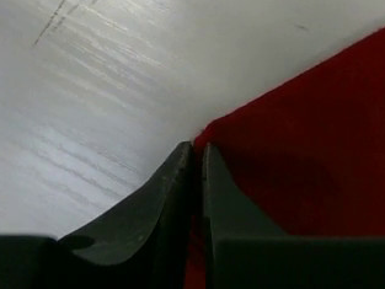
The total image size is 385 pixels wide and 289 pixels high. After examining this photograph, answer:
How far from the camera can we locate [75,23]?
0.467 feet

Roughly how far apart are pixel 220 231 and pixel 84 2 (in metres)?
0.088

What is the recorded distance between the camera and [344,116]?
5.54 inches

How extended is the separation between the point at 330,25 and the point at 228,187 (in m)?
0.062

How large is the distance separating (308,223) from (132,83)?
6.9cm

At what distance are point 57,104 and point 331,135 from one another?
84 millimetres

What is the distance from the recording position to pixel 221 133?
147mm

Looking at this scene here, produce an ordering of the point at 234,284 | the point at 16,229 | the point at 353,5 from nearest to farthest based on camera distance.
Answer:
the point at 234,284
the point at 353,5
the point at 16,229

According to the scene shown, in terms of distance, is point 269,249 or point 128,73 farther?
point 128,73

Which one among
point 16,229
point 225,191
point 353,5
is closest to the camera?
point 225,191

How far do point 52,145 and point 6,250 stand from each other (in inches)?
4.83

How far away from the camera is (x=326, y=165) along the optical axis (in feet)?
0.475

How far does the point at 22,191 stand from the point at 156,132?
0.048m

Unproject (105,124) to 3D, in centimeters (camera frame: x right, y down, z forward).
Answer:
(-2.7, -0.6, 15.1)

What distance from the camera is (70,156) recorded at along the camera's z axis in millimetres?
155

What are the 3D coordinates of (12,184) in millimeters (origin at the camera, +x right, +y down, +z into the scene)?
(-57, 13, 159)

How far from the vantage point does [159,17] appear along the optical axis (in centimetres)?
14.0

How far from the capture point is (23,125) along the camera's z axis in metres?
0.153

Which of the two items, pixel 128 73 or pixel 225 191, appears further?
pixel 128 73

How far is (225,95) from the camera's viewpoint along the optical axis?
146mm

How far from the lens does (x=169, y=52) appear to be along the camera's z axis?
5.63 inches

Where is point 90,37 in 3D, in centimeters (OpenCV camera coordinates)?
(-3.0, -3.2, 14.3)

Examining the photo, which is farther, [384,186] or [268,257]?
[384,186]
